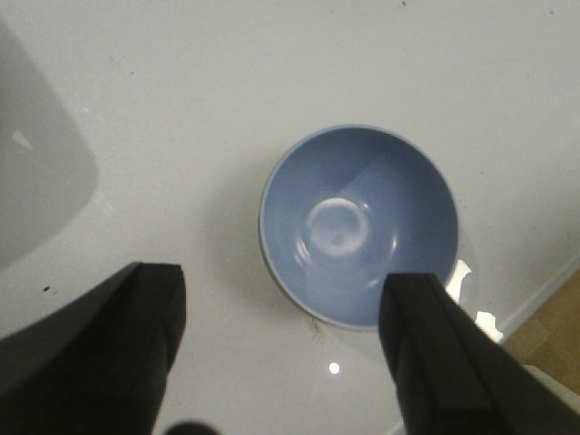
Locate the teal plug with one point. I can't spot any teal plug.
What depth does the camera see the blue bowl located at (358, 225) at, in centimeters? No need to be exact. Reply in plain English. Estimated at 36 cm.
